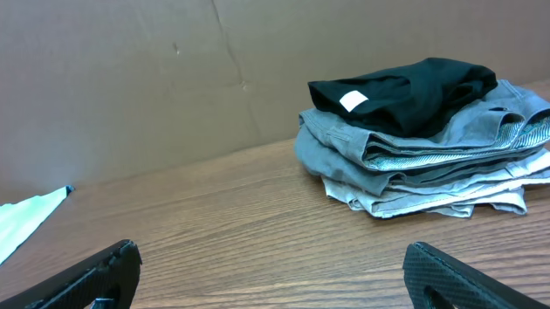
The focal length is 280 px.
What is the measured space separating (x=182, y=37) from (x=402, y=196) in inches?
18.84

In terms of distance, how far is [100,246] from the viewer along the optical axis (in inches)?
18.33

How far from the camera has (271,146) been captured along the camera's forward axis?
0.62m

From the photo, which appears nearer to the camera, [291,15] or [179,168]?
[291,15]

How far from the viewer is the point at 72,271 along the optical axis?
0.07 meters

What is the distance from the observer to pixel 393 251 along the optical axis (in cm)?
30.1

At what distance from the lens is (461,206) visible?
0.32m

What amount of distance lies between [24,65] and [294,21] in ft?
1.83

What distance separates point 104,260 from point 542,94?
0.71 m

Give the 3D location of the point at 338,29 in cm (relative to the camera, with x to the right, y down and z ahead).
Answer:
(12.0, -23.8, 53.4)

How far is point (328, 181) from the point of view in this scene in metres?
0.39

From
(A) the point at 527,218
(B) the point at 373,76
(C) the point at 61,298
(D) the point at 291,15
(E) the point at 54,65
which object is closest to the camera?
(C) the point at 61,298

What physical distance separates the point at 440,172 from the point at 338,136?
0.406 ft

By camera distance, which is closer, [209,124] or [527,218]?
[527,218]

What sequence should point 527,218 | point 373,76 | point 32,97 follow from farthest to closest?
point 32,97
point 373,76
point 527,218

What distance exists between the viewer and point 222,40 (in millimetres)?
546

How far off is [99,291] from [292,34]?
54.3 centimetres

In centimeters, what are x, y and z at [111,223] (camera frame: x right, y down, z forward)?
(-30.4, 12.9, 52.0)

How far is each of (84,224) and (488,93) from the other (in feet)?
2.33

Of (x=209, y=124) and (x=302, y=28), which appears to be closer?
(x=302, y=28)

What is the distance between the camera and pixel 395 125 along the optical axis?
33.9 centimetres

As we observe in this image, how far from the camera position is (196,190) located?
1.783 ft

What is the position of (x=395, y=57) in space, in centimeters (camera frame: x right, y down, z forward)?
(23.7, -19.2, 55.7)
